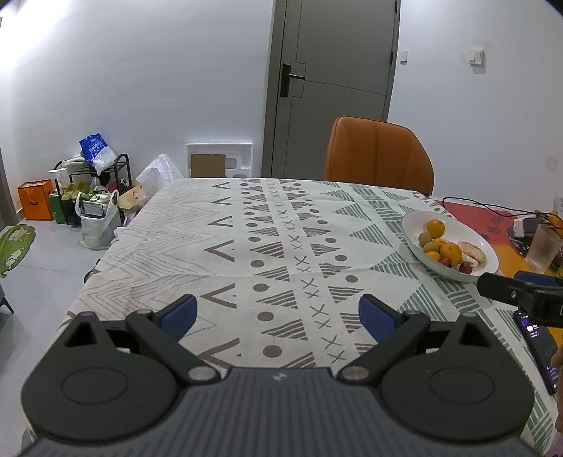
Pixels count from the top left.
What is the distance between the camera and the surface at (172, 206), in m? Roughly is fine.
About 0.49 m
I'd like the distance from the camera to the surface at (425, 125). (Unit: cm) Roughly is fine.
About 129 cm
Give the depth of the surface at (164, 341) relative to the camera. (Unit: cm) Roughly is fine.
About 7 cm
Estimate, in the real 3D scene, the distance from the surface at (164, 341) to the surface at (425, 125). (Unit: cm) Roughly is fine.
About 167 cm
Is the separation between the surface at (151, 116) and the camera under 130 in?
Yes
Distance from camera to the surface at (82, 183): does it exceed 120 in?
No
